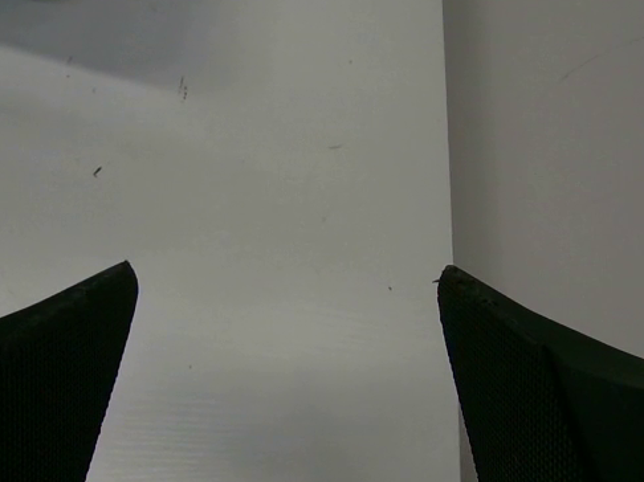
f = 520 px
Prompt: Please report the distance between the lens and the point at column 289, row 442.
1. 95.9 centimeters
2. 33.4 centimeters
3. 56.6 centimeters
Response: 2.

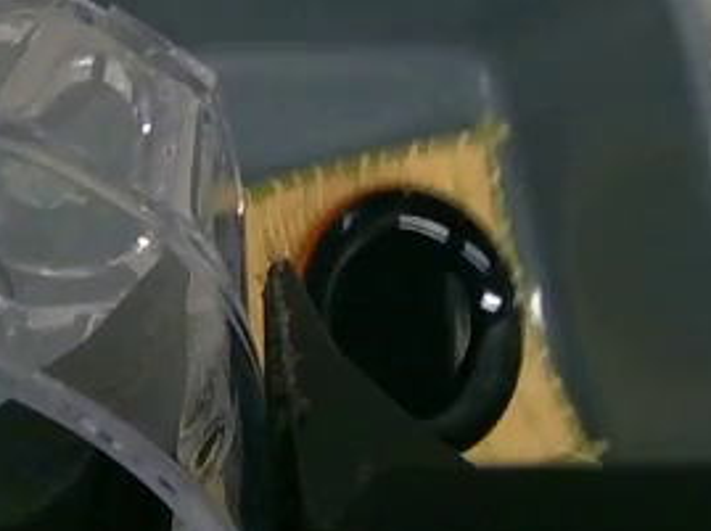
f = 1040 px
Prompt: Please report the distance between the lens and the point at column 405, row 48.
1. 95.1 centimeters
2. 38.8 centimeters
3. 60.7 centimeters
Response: 3.

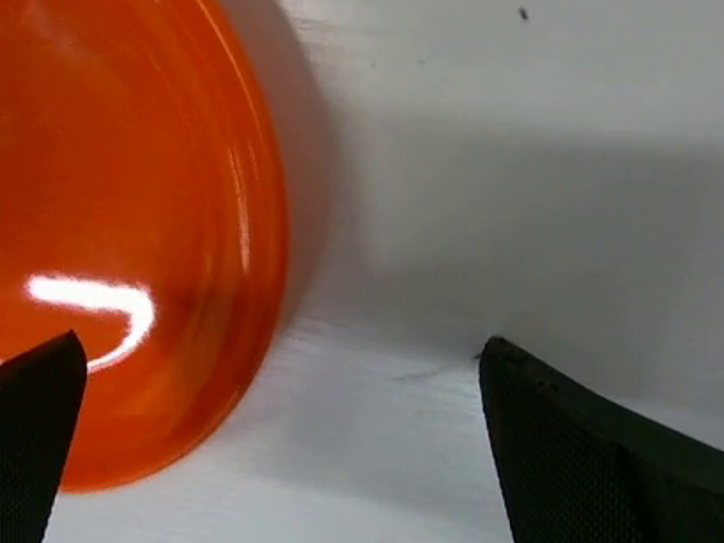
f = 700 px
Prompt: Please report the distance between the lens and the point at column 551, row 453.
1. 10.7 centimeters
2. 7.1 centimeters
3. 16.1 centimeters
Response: 1.

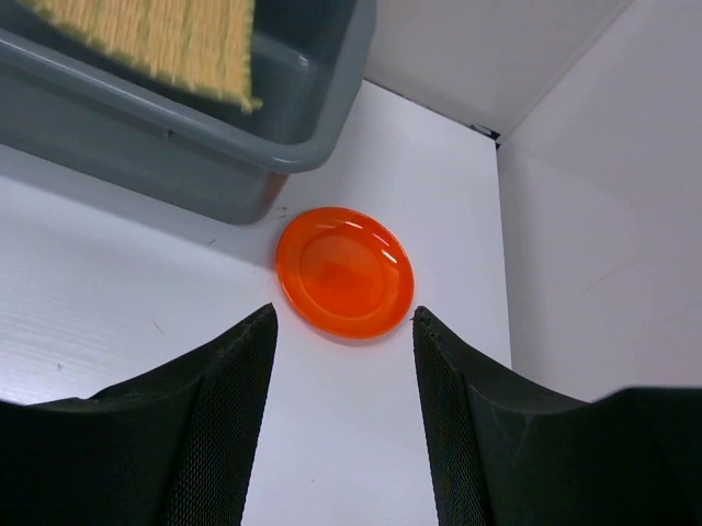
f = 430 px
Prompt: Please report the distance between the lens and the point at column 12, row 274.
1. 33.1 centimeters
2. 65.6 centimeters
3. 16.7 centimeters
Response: 1.

